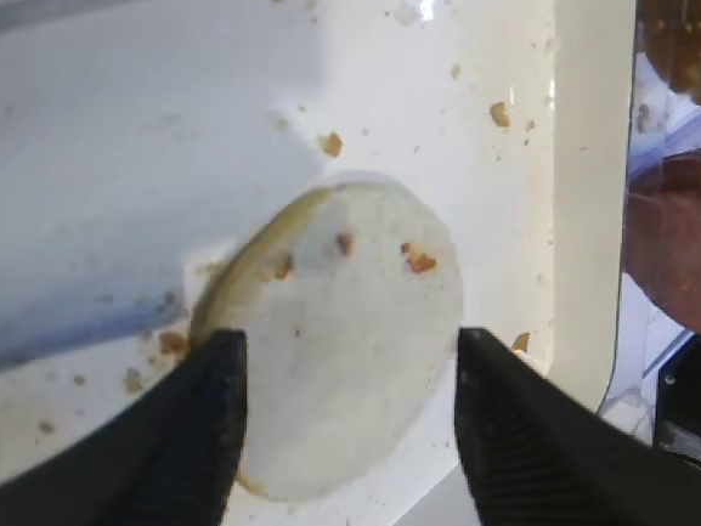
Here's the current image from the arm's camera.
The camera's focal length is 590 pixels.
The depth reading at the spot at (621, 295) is 10 in.
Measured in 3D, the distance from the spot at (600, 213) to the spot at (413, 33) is 4 in.
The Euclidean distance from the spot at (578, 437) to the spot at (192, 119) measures 4 in.
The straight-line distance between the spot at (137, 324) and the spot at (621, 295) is 8 in.
